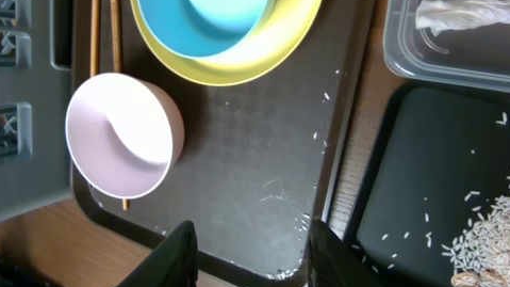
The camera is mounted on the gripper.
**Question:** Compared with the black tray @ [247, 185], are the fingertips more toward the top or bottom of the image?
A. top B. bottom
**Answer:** B. bottom

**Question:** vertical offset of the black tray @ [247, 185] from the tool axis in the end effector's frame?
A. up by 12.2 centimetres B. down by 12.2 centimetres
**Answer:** B. down by 12.2 centimetres

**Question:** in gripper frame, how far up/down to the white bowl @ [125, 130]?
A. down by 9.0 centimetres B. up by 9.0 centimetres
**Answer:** A. down by 9.0 centimetres

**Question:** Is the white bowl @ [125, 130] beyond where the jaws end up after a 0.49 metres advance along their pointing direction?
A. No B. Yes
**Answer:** A. No

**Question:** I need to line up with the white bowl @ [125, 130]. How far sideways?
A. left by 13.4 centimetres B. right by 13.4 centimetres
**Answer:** A. left by 13.4 centimetres

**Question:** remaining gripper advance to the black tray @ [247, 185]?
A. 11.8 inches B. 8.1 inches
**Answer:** B. 8.1 inches

